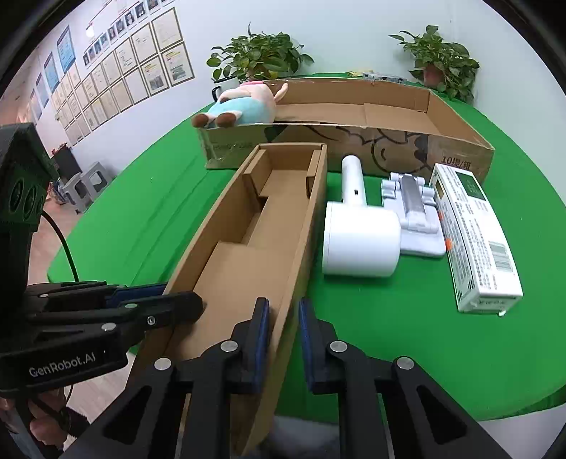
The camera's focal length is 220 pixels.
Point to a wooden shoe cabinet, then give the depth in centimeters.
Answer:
I can't see the wooden shoe cabinet here.
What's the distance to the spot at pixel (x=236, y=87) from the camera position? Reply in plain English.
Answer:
The distance from the camera to the spot at pixel (x=236, y=87) is 60.4 cm.
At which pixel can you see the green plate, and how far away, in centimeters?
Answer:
This photo doesn't show any green plate.
